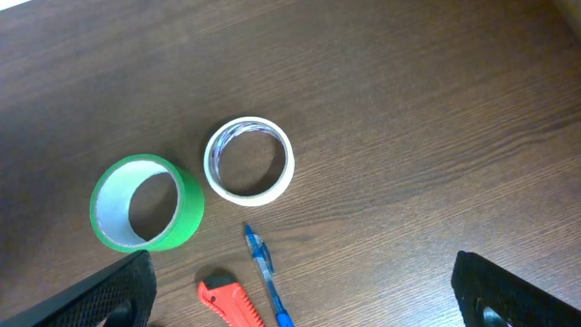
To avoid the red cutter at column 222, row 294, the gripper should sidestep right.
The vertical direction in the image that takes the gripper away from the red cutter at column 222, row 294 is up.
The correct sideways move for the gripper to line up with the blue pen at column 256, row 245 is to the left.
